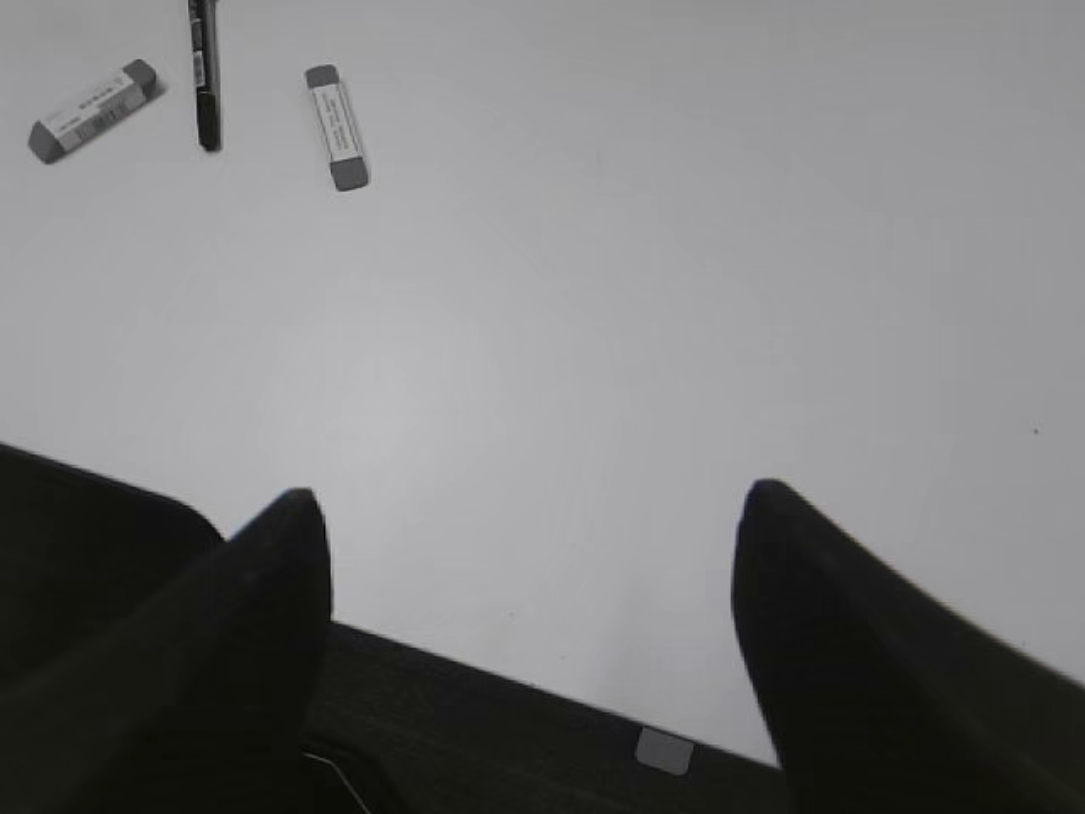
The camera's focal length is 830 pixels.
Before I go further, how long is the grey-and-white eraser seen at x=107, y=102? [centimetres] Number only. 6.5
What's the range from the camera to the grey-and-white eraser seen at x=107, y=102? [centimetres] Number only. 38.3
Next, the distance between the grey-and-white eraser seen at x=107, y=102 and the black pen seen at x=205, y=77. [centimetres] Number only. 4.5
